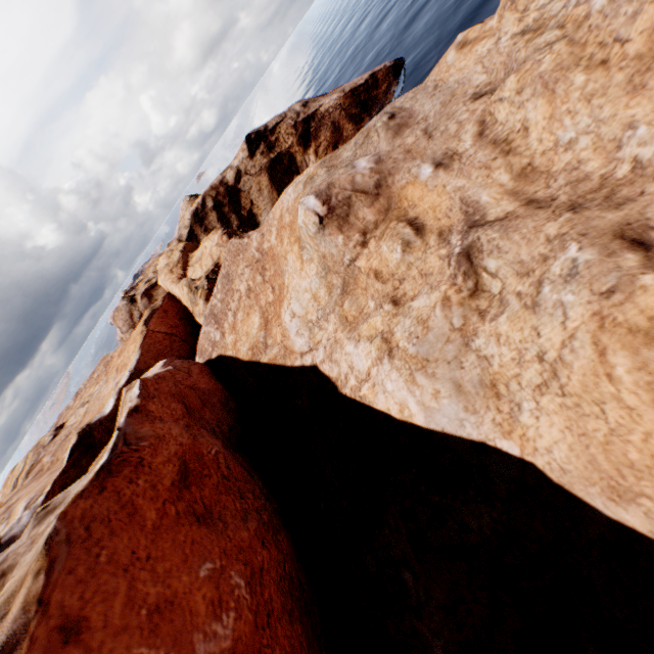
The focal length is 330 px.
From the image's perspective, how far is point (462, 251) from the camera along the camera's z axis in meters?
10.6

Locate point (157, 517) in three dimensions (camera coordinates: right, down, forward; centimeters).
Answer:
(-427, 482, 827)

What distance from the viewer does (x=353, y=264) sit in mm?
14781

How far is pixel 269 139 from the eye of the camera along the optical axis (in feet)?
138

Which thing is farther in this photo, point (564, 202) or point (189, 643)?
point (564, 202)

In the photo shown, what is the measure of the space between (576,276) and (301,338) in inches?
478

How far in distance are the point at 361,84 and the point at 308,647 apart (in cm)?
4942

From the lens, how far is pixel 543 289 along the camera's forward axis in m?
8.25

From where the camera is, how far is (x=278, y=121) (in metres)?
42.2

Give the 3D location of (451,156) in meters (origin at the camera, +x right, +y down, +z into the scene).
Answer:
(4.79, -6.56, 12.61)

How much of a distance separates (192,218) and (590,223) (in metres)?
45.9

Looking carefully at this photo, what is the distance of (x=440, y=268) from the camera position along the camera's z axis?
11.3m

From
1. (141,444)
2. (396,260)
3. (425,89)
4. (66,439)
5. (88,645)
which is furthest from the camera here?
(66,439)

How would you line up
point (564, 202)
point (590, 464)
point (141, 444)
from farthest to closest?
point (141, 444), point (564, 202), point (590, 464)

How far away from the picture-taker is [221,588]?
24.6 feet

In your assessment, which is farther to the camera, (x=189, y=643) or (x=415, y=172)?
(x=415, y=172)

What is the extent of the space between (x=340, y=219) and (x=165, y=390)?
1157 centimetres

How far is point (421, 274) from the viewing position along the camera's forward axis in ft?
39.9

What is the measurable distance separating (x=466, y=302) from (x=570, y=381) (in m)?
3.82

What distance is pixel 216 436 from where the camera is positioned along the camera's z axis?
1564 cm

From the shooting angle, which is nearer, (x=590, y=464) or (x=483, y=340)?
(x=590, y=464)

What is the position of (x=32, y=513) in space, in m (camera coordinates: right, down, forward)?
(-20.31, 12.85, 22.53)

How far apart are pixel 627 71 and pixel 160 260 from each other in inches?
1675
